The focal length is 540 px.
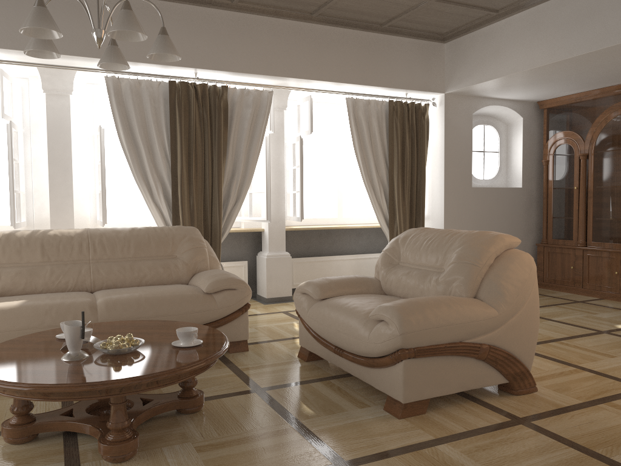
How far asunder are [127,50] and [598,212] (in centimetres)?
515

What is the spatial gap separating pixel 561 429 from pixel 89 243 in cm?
331

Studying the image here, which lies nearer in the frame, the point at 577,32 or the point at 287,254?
the point at 577,32

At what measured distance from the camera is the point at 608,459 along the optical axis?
224 cm

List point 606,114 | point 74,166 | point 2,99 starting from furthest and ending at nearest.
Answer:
point 606,114
point 74,166
point 2,99

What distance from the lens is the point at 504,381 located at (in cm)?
295

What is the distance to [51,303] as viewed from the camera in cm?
340

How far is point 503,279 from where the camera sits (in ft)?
9.77

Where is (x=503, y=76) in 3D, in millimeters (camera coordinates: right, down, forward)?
(1895, -1537, 5293)

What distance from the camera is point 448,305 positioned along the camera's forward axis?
2.81m

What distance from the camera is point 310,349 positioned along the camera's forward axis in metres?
3.61

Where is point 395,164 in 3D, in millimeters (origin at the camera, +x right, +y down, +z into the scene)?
(933, -752, 5931)

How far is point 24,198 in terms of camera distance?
5159mm

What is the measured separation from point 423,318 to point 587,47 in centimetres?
315

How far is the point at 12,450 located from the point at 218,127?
3.34 meters

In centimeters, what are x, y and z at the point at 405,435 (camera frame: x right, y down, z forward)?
(44, 94, 249)

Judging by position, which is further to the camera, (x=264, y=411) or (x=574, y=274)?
(x=574, y=274)

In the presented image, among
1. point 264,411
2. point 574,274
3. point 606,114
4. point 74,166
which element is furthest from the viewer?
point 574,274

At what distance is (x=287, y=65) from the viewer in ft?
17.2

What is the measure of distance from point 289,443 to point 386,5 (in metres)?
4.08

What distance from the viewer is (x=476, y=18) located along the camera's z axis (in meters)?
5.37

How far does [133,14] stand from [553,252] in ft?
18.7
